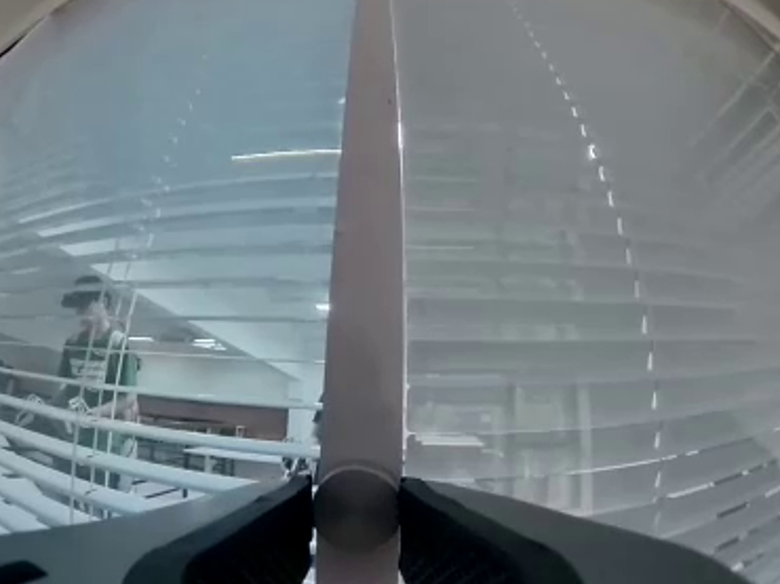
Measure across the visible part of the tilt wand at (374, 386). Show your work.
Actual size ≈ 2.9 cm
Edges: (324, 384), (402, 388)
Apparent size = √((402 - 324)² + (388 - 384)²) = 78 px
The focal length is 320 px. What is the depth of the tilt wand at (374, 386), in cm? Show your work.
Depth = focal length × actual size / apparent size = 320 × 2.9 / 78 = 11.9 cm
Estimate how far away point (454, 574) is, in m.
0.071
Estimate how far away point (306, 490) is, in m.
0.101
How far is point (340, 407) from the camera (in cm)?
11.5
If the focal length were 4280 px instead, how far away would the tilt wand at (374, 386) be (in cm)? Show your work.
Depth = focal length × actual size / apparent size = 4280 × 2.9 / 78 = 159.1 cm
